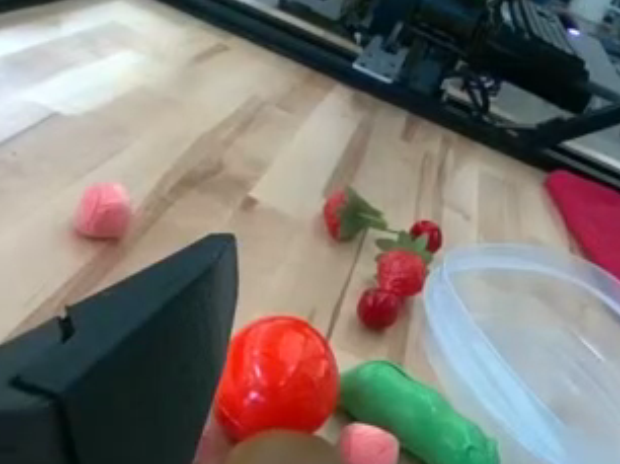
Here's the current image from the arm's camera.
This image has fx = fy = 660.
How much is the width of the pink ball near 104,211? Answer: 3.2 centimetres
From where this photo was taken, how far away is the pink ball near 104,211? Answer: 38.5 centimetres
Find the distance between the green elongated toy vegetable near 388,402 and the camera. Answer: 33.1 centimetres
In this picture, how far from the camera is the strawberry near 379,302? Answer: 41.4 centimetres
